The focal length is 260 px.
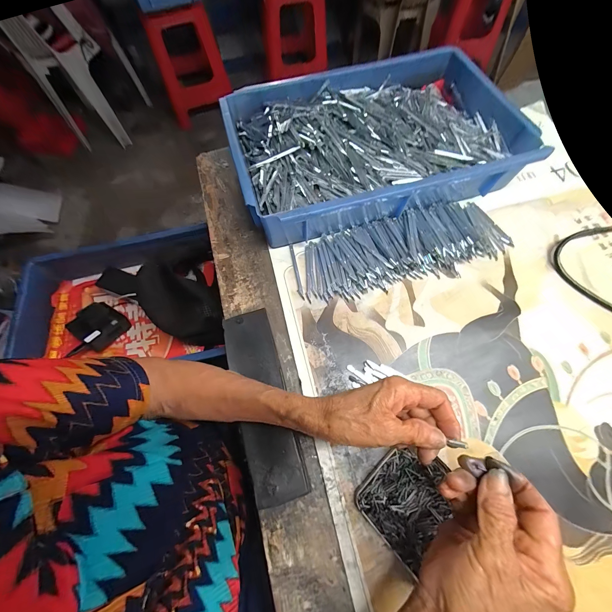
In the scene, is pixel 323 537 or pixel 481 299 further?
pixel 481 299

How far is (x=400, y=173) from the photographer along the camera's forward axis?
15.95 inches

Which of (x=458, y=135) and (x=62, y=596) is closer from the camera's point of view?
(x=62, y=596)

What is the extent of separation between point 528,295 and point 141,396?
490 mm

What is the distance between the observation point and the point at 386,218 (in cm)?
39.8

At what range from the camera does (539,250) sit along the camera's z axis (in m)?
0.383

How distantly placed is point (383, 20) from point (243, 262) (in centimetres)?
176.1

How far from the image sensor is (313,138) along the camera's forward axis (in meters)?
0.415

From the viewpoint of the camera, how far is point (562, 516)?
26.1cm

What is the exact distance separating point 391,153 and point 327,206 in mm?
180

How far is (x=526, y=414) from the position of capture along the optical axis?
0.300 metres

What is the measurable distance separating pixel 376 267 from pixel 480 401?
209 mm

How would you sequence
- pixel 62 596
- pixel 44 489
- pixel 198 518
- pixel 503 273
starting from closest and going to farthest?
pixel 62 596 → pixel 44 489 → pixel 198 518 → pixel 503 273

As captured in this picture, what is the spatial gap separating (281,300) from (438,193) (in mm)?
295

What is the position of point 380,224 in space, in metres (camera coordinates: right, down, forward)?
(0.114, -0.125, 0.395)

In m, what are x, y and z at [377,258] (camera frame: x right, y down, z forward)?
(0.103, -0.069, 0.370)

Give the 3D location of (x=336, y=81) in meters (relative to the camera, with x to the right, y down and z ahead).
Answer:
(0.053, -0.390, 0.447)

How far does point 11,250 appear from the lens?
126.6cm

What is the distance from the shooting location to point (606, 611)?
0.233m

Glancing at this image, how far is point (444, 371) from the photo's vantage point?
31.8 centimetres

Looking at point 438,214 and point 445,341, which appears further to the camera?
point 438,214

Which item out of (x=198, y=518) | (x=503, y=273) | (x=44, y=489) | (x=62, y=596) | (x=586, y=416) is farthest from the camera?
(x=503, y=273)

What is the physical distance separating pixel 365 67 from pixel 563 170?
1.283ft
